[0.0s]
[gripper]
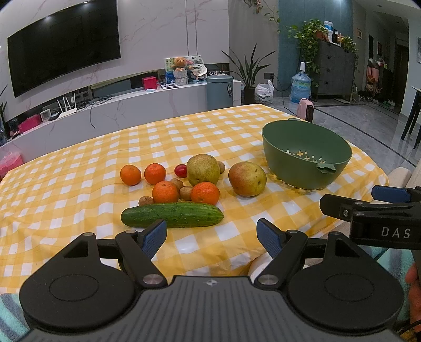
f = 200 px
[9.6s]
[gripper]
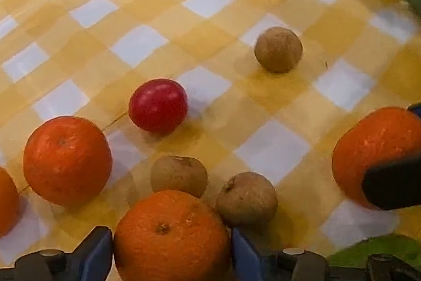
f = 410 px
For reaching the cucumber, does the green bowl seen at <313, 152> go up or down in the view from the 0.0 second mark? down
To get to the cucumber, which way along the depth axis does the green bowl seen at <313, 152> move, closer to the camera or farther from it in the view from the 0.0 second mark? closer
